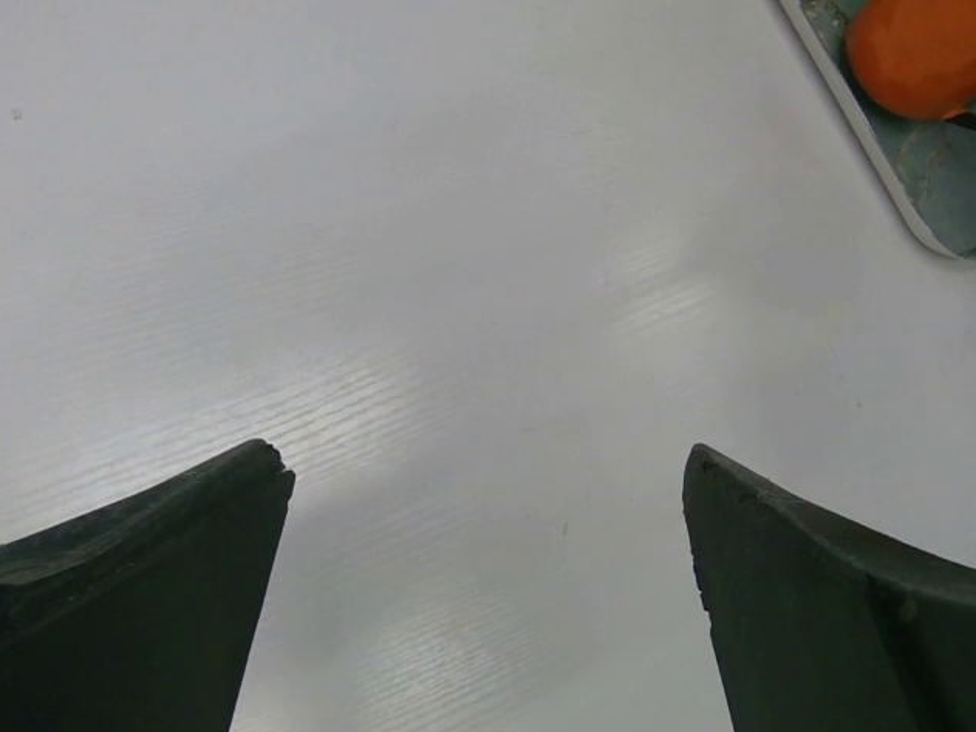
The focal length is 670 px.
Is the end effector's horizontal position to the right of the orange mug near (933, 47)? Nope.
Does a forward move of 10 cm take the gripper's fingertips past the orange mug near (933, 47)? Nope.
